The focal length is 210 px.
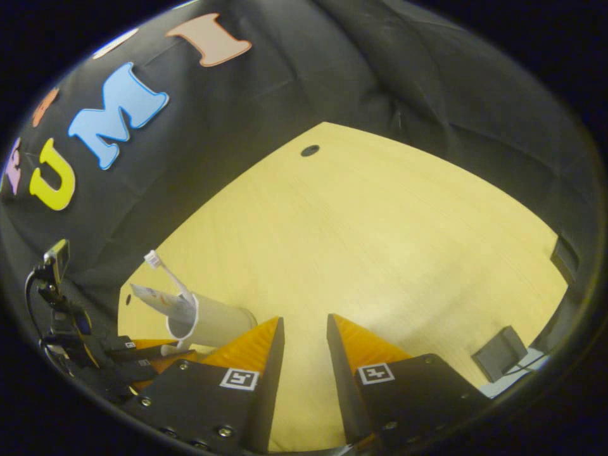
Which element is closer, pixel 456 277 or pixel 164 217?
pixel 456 277

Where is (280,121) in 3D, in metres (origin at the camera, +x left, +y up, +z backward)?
(0.072, 0.392, -0.572)

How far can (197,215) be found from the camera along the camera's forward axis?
0.614 metres

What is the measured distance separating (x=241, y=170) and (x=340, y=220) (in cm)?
44.7

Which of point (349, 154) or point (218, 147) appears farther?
point (218, 147)

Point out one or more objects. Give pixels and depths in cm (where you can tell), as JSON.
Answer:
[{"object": "toothbrush", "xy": [165, 269]}, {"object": "cup", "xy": [213, 323], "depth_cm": 21.9}, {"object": "small black box", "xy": [500, 351]}]

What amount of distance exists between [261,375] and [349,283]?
8.89 inches

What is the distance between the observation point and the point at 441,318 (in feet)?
0.621

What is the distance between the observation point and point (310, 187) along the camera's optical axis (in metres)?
0.440

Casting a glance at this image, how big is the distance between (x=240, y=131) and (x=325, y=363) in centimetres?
67.5

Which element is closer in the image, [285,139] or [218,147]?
[218,147]

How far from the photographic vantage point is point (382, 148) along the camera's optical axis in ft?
1.375

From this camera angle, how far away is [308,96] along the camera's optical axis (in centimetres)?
53.2

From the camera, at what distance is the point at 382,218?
1.033 feet

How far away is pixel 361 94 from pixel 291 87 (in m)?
0.236

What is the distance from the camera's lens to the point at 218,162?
0.580 m

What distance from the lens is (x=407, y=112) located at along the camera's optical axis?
503mm

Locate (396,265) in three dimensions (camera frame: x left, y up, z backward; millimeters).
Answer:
(-130, -59, -261)
